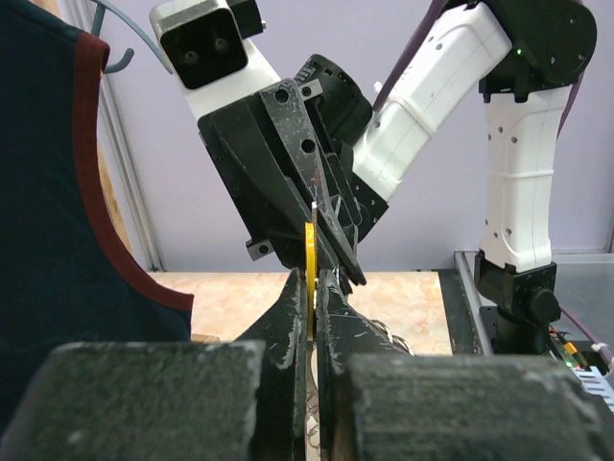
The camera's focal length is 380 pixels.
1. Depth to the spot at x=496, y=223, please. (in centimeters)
43.3
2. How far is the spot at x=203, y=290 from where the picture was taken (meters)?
0.784
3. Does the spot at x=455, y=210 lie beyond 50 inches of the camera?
no
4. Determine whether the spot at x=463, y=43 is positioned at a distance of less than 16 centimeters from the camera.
no
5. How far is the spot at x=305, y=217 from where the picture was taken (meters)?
0.186
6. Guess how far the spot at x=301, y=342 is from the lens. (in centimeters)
8.0
